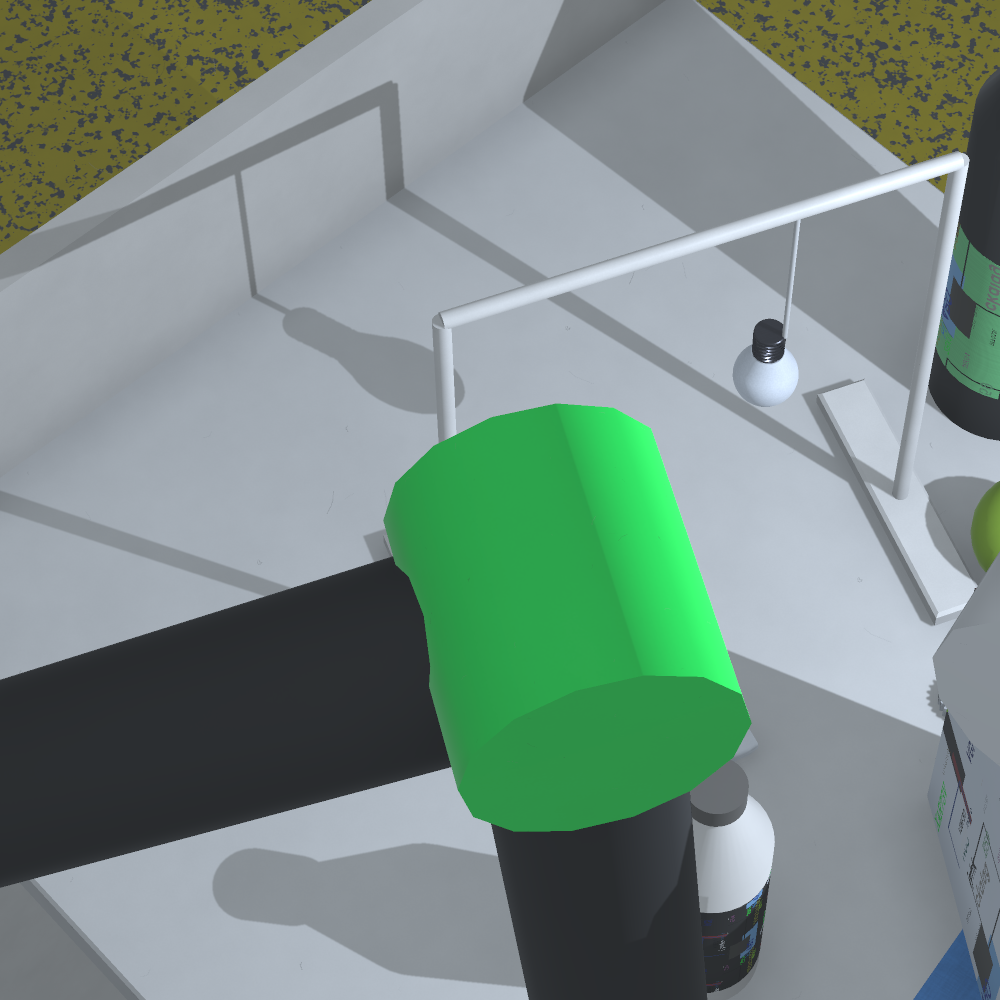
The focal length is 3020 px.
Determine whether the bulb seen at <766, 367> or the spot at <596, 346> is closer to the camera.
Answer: the bulb seen at <766, 367>
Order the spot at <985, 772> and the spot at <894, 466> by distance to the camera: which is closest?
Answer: the spot at <985, 772>
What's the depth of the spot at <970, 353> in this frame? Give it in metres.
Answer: ~1.7m
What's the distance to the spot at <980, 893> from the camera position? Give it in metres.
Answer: ~1.5m
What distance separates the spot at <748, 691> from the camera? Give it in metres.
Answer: ~1.6m
